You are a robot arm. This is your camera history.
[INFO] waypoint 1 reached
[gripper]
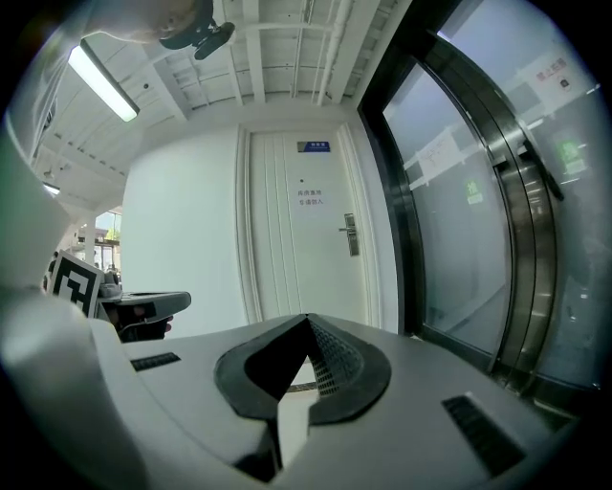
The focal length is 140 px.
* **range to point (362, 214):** 42.6 inches
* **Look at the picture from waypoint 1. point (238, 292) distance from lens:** 36.9 inches
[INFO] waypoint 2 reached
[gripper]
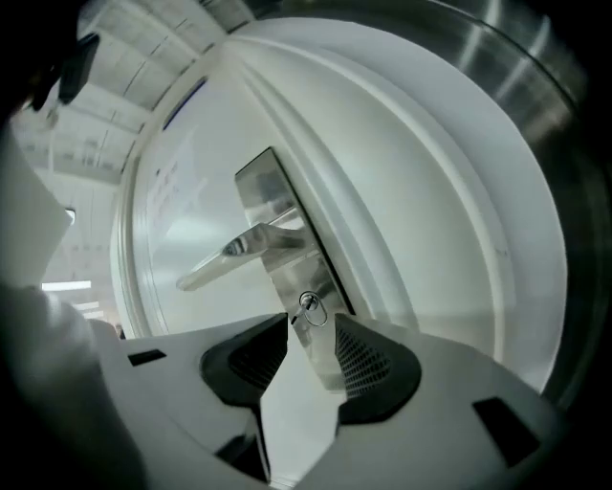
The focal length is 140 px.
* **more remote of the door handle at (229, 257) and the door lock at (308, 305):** the door lock
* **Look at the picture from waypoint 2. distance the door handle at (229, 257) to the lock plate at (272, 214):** 3.0 inches
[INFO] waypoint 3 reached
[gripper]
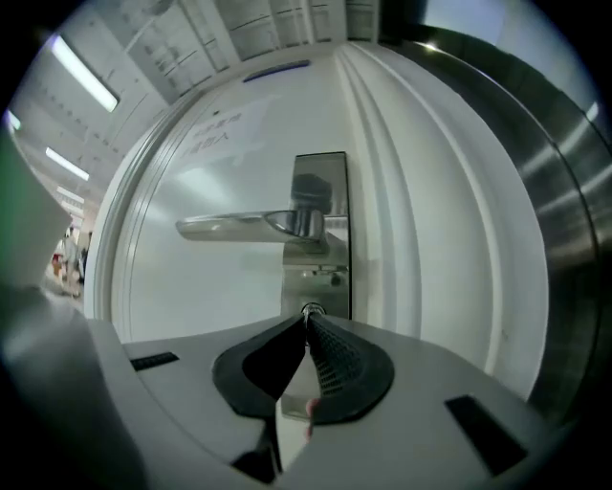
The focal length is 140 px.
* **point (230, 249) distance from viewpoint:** 6.8 inches
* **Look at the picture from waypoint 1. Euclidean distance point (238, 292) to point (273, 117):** 61.7 inches
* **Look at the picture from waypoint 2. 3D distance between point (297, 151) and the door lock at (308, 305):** 6.2 inches
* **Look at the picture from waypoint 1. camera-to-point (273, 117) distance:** 43.6 inches
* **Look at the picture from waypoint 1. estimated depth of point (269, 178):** 42.6 inches
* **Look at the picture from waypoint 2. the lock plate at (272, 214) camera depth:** 6.4 inches
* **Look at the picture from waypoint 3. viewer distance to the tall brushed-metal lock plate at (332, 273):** 5.1 inches
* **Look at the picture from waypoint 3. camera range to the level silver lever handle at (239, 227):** 3.7 inches
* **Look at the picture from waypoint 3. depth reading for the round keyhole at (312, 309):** 5.0 inches
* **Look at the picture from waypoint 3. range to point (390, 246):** 4.2 inches
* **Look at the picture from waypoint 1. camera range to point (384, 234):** 43.3 inches
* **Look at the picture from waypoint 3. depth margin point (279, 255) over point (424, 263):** 2.5 inches
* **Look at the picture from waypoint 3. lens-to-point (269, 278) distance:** 6.0 inches
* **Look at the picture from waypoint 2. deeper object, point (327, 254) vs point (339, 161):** point (327, 254)
